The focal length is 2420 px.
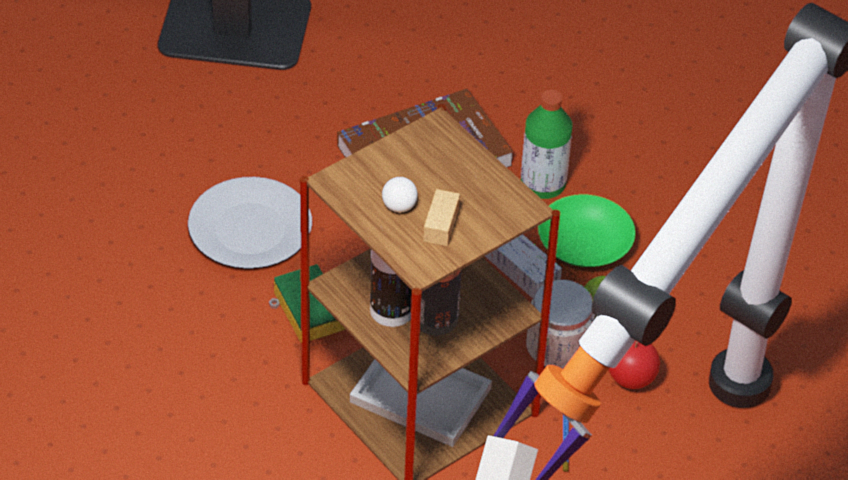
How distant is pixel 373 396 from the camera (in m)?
3.273

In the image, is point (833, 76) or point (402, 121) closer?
point (833, 76)

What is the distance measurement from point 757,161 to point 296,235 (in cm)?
87.9

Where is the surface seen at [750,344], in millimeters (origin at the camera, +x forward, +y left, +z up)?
(3214, -434, -139)

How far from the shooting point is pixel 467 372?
3.288m

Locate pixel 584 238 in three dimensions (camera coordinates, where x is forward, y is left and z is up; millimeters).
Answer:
(3486, -231, 2)

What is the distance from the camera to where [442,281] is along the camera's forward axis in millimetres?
3018

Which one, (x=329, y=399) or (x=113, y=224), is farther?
(x=113, y=224)

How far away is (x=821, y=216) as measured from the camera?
11.599 ft

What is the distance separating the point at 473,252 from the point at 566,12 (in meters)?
0.978

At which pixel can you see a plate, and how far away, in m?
(247, 222), 3.487 m

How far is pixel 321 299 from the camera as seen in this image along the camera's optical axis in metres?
3.130

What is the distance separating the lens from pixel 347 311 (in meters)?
3.117

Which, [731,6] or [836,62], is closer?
[836,62]

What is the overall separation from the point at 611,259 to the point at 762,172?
12.06 inches

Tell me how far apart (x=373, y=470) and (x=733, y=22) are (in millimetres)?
1050

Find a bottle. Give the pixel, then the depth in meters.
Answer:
(547, 147), 3.462 meters

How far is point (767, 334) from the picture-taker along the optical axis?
3.177m

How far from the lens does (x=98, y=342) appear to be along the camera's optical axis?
3333 mm
